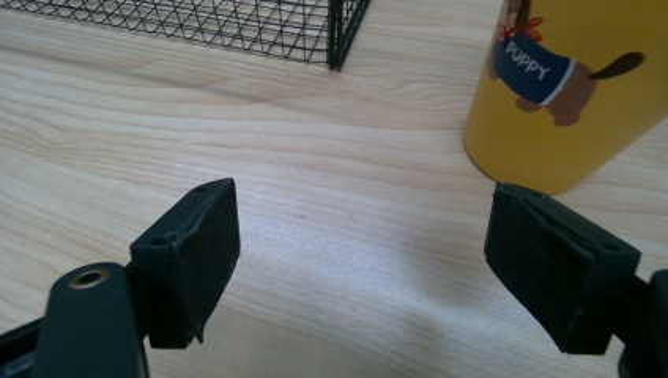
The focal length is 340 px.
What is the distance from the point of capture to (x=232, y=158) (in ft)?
0.534

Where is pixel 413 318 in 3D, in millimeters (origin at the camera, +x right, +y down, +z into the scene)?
(29, 47, 122)

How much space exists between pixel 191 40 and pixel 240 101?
0.071m

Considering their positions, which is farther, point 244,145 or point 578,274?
point 244,145

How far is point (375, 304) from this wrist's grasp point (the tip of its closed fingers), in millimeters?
38

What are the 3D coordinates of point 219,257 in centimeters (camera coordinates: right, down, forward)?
(-2.8, 1.7, 8.4)

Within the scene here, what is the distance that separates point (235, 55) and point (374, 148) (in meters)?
0.109

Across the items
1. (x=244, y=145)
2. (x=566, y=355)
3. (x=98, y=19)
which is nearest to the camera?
(x=566, y=355)

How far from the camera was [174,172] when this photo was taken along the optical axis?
157 mm

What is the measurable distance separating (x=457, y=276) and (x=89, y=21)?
0.275 m

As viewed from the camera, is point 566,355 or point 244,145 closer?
point 566,355

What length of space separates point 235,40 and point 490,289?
202 mm

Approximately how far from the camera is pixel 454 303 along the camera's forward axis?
126 millimetres

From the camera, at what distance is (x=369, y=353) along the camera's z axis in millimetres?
115

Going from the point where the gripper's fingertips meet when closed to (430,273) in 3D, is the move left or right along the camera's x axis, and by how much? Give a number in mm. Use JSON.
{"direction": "right", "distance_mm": 29}

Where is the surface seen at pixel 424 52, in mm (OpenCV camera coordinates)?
(57, -86, 215)

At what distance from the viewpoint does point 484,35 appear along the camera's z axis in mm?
228

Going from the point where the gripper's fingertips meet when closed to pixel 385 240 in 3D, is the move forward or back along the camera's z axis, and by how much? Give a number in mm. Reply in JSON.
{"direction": "forward", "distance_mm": 28}

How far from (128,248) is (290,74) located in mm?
124

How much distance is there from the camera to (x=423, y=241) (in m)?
0.140

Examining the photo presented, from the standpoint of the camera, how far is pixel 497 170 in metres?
0.153

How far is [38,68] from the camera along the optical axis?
0.199 meters

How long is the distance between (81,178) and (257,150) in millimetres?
80

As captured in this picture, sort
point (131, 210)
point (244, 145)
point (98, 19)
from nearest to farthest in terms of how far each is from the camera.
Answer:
point (131, 210) → point (244, 145) → point (98, 19)

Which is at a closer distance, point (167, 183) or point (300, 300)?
point (300, 300)

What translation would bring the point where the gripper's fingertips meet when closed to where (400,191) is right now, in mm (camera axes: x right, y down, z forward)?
(21, -5, 41)

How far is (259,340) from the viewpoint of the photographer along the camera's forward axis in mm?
117
